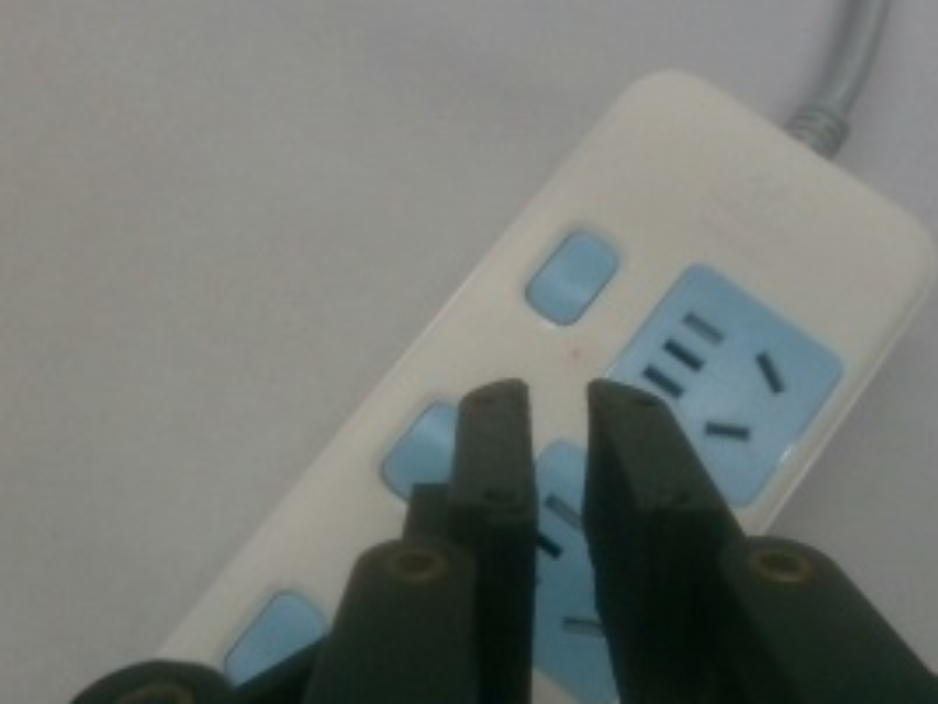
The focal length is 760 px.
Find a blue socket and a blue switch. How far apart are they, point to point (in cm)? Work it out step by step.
Blue socket: at (572, 586), depth ≈ 12.9 cm
Blue switch: at (572, 274), depth ≈ 14.2 cm
Gap in the image plane ≈ 5.5 cm
Depth gap = 14.2 - 12.9 = 1.3 cm
Distance = √(gap in the image plane² + depth gap²) = √(5.5² + 1.3²) = 5.7 cm
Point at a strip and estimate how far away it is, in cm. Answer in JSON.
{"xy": [726, 197], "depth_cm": 14.6}
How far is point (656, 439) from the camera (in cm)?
8.5
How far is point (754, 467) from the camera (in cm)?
13.3
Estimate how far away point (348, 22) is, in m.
0.187
